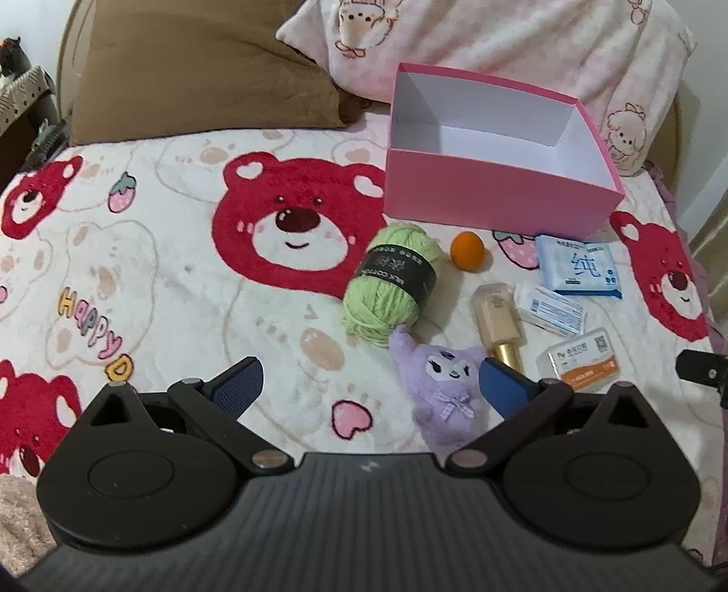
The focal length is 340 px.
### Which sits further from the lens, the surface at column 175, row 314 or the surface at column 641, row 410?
I'd go with the surface at column 175, row 314.

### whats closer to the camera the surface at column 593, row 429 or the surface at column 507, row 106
The surface at column 593, row 429.

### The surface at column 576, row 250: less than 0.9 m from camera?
yes

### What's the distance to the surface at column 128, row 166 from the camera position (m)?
The camera is 0.447 m from the surface at column 128, row 166.

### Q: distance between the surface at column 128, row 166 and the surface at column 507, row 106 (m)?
Around 0.623 m, point to point.

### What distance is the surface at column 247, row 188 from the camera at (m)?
Close to 0.428 m.

